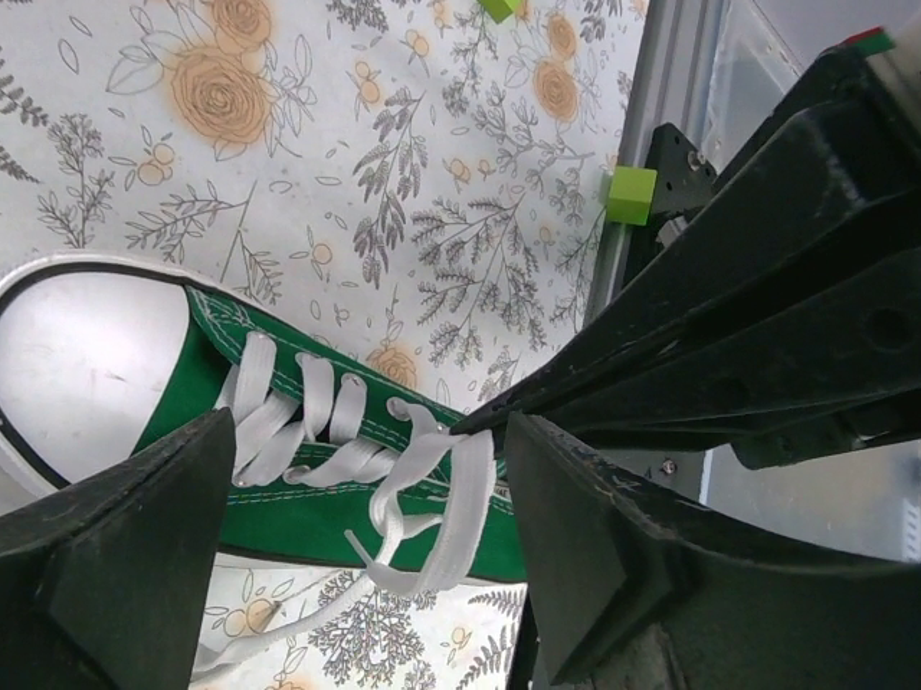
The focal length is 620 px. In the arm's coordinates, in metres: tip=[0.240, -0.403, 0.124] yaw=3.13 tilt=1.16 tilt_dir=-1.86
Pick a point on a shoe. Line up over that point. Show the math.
Shoe: at (104, 345)
Where the gripper would land: (277, 440)
Error right in the picture ≈ -0.051 m
Error up in the picture ≈ 0.026 m
Picture right, in the arm's axes = (cos(yaw), sin(yaw)) = (cos(3.13), sin(3.13)) = (-1.000, 0.012)
Picture up, in the arm's axes = (-sin(yaw), cos(yaw)) = (-0.012, -1.000)
Move = error right × picture right + error up × picture up = -0.051 × (-1.000, 0.012) + 0.026 × (-0.012, -1.000) = (0.051, -0.027) m
New position = tip + move = (0.240, -0.403) + (0.051, -0.027) = (0.291, -0.430) m
Length of the move = √(0.051² + (-0.027)²) = 0.058 m
Lined up already (within 0.02 m)? 0.058 ≥ 0.02, so no
